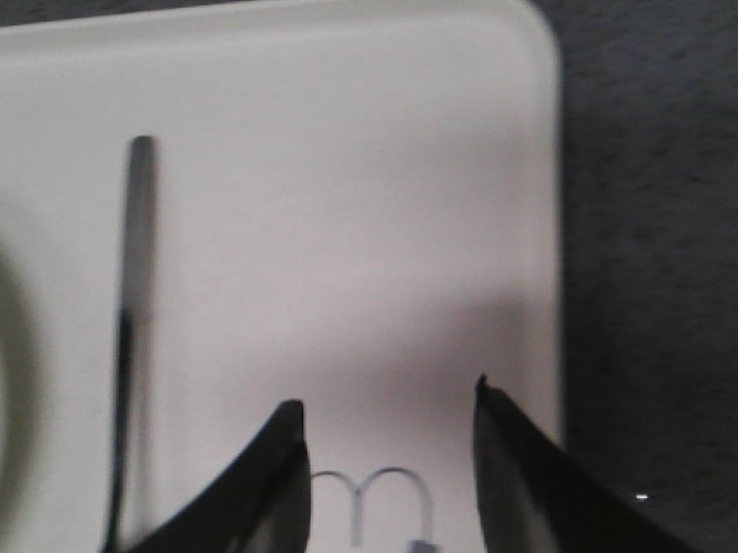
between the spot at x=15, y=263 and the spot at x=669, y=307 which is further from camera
The spot at x=15, y=263 is deeper.
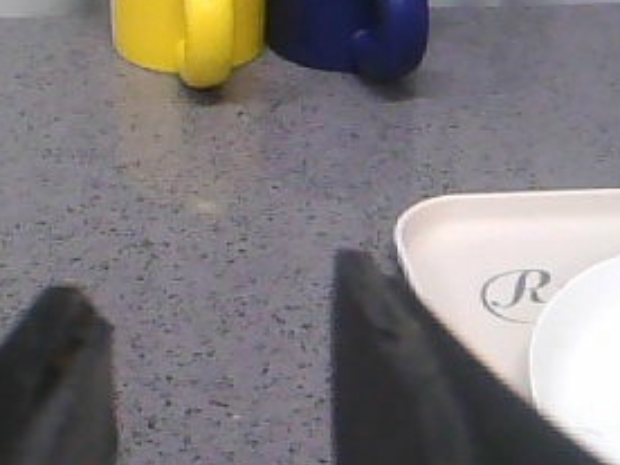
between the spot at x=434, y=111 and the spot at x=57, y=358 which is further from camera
The spot at x=434, y=111 is deeper.
